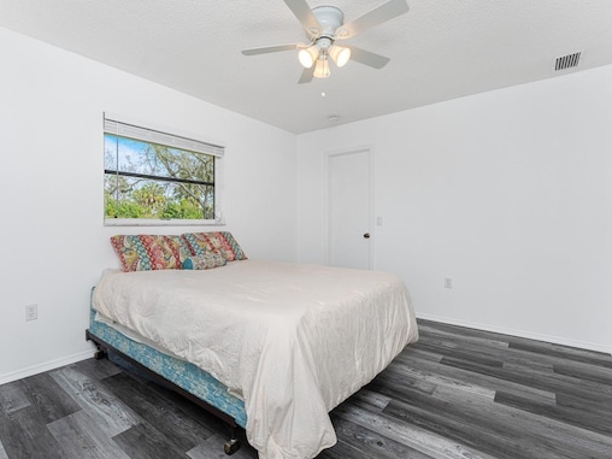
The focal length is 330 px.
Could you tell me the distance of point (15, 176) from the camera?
2.19 m

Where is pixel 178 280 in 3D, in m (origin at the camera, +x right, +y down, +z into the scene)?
(-0.91, 0.36, 2.25)

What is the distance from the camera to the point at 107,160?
9.34 feet

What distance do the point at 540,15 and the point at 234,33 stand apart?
201cm

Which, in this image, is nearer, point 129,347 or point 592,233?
point 129,347

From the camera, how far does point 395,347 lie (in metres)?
2.28

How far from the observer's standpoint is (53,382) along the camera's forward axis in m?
2.17

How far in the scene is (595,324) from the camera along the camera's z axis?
3.11m

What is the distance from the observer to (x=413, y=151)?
13.2ft

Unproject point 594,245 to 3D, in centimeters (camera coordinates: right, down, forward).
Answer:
(253, 14, 313)

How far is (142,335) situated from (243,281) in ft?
2.40

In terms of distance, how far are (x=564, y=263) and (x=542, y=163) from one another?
3.14 ft

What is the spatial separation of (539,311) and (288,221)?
3.07 metres

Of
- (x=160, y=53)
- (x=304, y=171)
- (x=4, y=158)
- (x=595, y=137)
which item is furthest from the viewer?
(x=304, y=171)

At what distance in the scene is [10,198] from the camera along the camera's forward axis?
217 cm

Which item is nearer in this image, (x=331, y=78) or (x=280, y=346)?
(x=280, y=346)

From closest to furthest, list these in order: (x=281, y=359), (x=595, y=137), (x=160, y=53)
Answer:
(x=281, y=359) < (x=160, y=53) < (x=595, y=137)

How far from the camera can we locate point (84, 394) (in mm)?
2032

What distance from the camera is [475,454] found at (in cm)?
167

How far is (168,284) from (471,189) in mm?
3203

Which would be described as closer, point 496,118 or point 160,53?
point 160,53

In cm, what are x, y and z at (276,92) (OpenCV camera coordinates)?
(-32, -142, 339)

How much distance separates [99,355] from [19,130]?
6.04 ft
